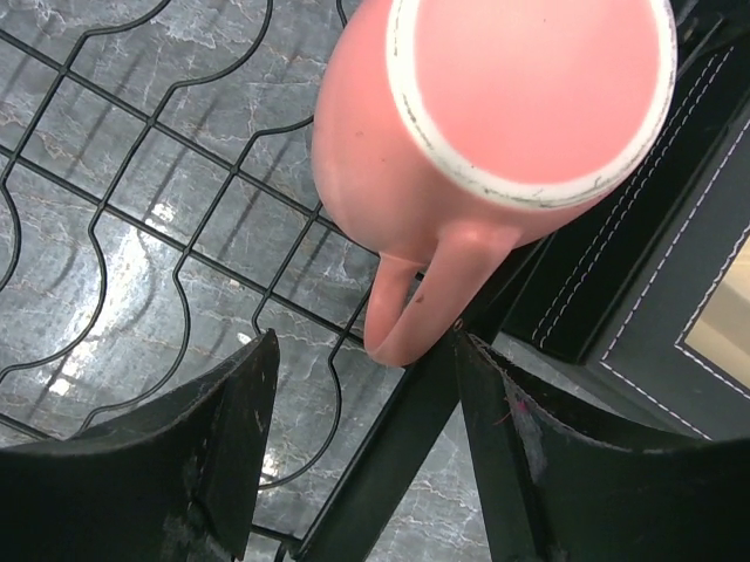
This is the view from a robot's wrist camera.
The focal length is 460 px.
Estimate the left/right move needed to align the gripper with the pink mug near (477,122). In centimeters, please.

right 2

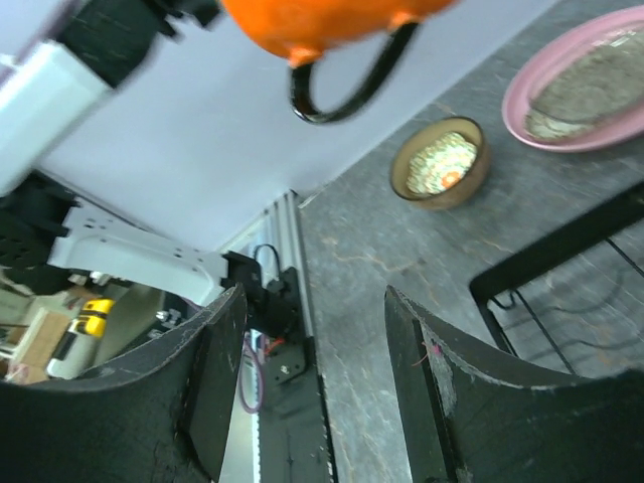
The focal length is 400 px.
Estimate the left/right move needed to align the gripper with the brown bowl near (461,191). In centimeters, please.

right 17

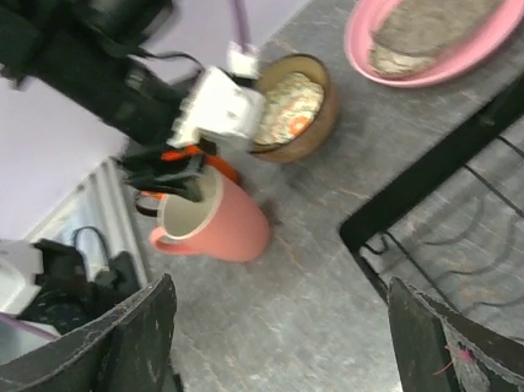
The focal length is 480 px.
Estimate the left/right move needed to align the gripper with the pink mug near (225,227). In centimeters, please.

left 6

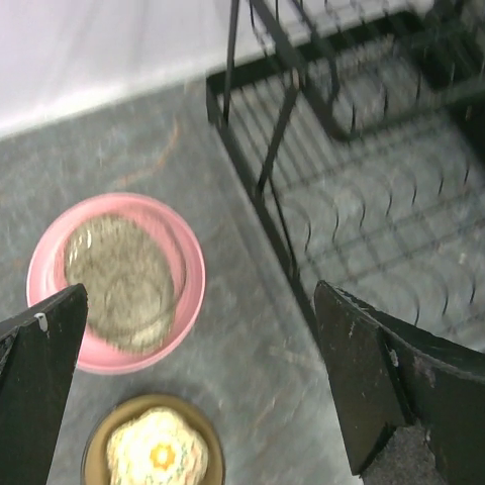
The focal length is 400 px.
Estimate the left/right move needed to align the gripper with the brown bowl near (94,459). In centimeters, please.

left 10

